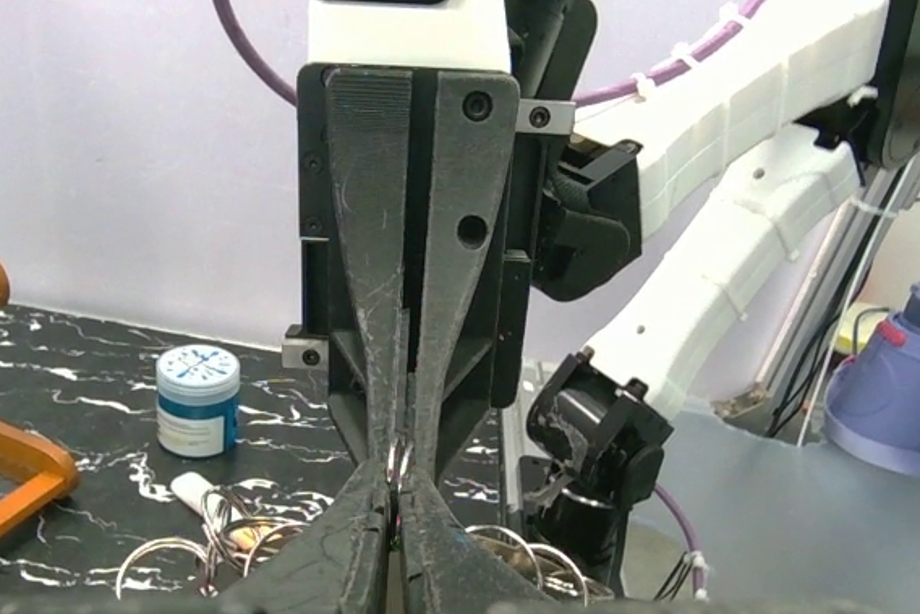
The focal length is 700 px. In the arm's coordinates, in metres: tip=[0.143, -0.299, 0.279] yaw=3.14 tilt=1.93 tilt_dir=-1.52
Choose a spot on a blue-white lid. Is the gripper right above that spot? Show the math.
Blue-white lid: at (200, 370)
Where the gripper would land: below the image
Error right in the image ≈ -0.128 m
Error up in the image ≈ 0.368 m
Image right, in the arm's axes = (cos(yaw), sin(yaw)) = (cos(3.14), sin(3.14)) = (-1.000, 0.002)
Image up, in the arm's axes = (-sin(yaw), cos(yaw)) = (-0.002, -1.000)
Move = error right × image right + error up × image up = -0.128 × (-1.000, 0.002) + 0.368 × (-0.002, -1.000) = (0.127, -0.368) m
Goal = tip + move = (0.143, -0.299) + (0.127, -0.368) = (0.270, -0.667) m
Distance to move = √(0.127² + (-0.368)²) = 0.389 m
Lined up (within 0.02 m)? 0.389 ≥ 0.02, so no
